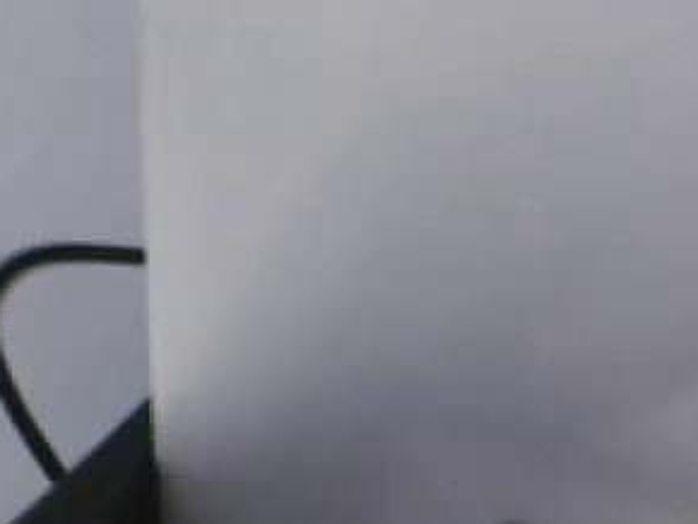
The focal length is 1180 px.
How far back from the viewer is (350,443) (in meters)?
0.108

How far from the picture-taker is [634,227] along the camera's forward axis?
3.96 inches

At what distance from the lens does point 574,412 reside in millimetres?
105

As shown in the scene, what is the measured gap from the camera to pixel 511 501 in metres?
0.107

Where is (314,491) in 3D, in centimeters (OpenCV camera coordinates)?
(-0.3, 2.1, 10.9)

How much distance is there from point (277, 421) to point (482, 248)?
0.024 m

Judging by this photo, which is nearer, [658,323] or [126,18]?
[658,323]

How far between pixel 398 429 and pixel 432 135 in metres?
0.027

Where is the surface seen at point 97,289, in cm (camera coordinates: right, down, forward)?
(-3.1, 0.3, 15.5)

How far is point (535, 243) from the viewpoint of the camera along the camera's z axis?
0.102 metres

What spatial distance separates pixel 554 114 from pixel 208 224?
32 millimetres

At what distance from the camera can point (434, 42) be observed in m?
0.100

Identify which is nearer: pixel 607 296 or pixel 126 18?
pixel 607 296

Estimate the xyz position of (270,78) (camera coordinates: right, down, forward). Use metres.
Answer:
(-0.007, -0.016, 0.103)

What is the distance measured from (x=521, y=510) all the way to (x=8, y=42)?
0.084 meters

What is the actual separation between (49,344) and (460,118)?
0.078m

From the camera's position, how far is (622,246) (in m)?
0.101

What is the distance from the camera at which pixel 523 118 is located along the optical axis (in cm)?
10.0

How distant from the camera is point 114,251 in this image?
0.152m

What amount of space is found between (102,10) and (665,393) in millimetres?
80

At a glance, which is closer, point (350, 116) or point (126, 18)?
point (350, 116)
